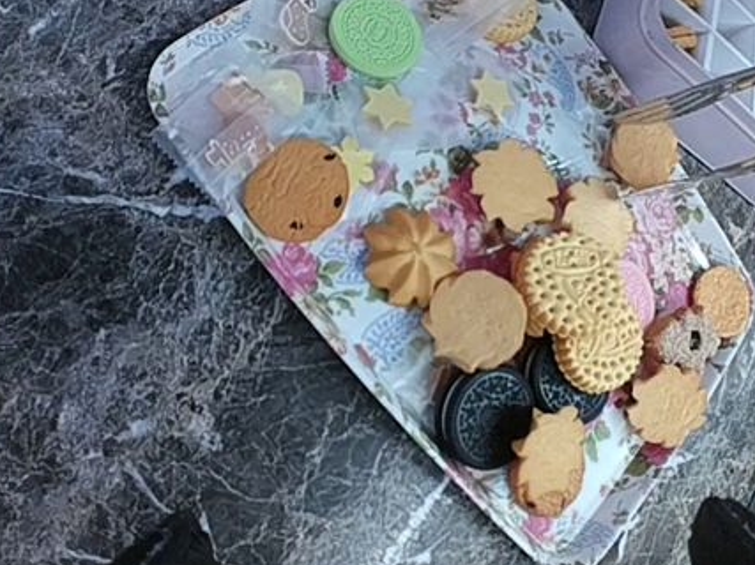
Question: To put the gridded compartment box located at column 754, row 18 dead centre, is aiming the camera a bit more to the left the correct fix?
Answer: no

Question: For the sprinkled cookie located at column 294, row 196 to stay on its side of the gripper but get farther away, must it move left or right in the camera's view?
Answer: left

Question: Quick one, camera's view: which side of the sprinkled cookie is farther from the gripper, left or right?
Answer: left

